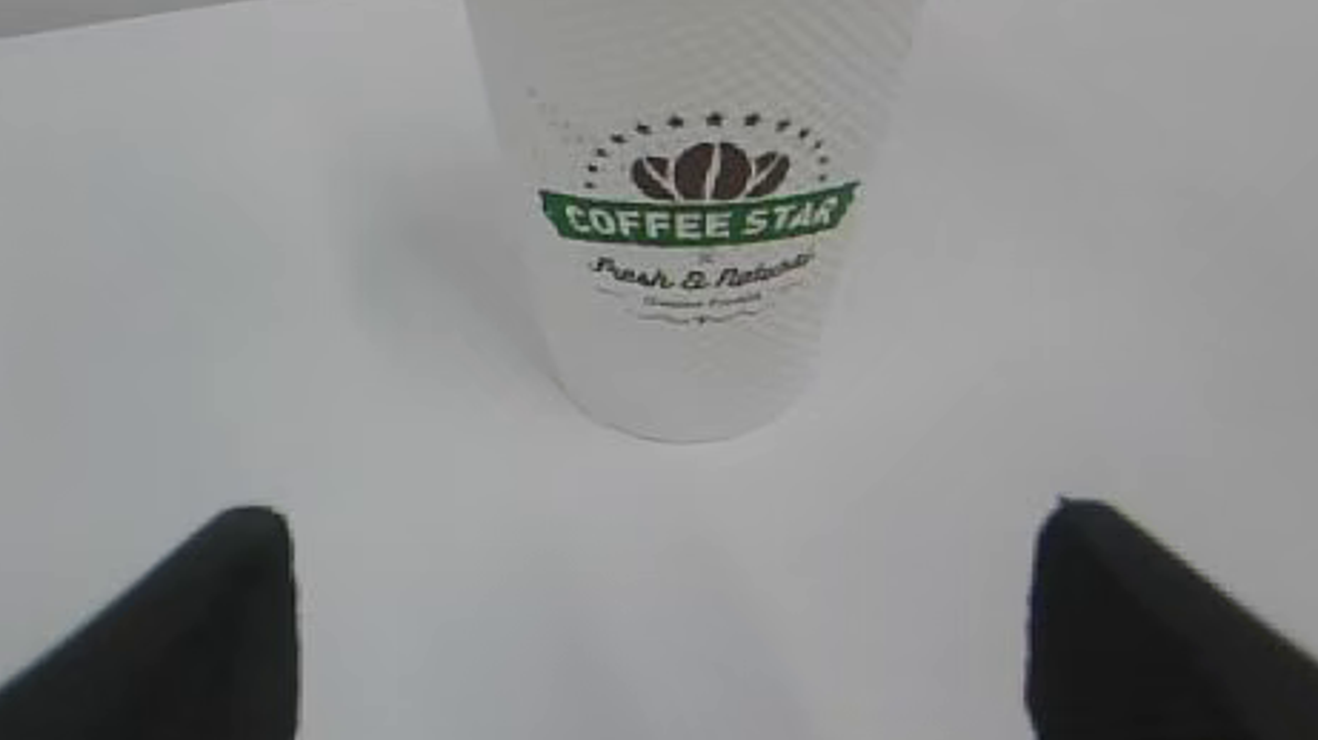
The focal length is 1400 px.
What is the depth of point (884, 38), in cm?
23.4
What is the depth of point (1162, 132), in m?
0.381
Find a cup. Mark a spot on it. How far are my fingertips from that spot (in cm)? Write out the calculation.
Where the fingertips would meet: at (665, 611), depth ~ 12.0 cm
Cup: at (704, 72), depth ~ 22.3 cm
Ahead = object depth - fingertip depth = 22.3 - 12.0 = 10.3 cm
Right of the fingertips ~ 0.8 cm
Down from the fingertips ~ -5.8 cm
Total distance = sqrt(ahead**2 + right**2 + down**2) = sqrt(10.3**2 + 0.8**2 + (-5.8)**2) = 11.8 cm
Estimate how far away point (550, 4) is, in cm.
21.8
